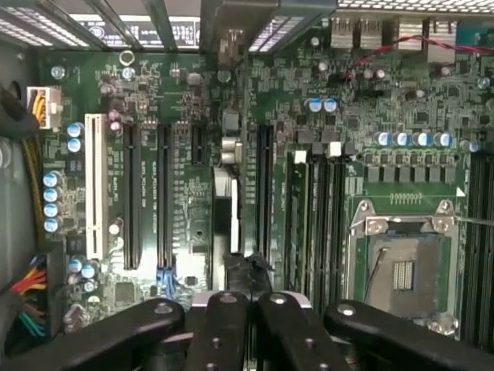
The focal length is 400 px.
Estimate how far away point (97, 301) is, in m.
0.246
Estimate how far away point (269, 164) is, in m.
0.247
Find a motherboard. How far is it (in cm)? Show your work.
Pixel: (322, 163)
Edge pixels: (44, 179), (470, 181)
Apparent size = √((470 - 44)² + (181 - 179)²) = 426 px
Actual size ≈ 27.2 cm
Depth = focal length × actual size / apparent size = 400 × 27.2 / 426 = 25.5 cm
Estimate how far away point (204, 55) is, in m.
0.242
